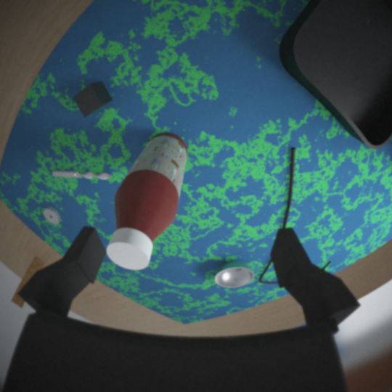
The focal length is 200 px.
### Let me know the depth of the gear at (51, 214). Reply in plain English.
340 millimeters.

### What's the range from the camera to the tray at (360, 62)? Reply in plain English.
I'd estimate 164 millimeters.

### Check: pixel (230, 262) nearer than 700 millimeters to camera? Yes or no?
Yes

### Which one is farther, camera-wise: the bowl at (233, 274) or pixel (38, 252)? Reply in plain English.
My answer is pixel (38, 252).

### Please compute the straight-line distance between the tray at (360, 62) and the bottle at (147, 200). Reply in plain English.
Estimated: 315 millimeters.

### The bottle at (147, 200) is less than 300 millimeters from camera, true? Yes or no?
Yes

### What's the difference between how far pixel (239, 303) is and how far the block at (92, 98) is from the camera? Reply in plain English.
332 millimeters.

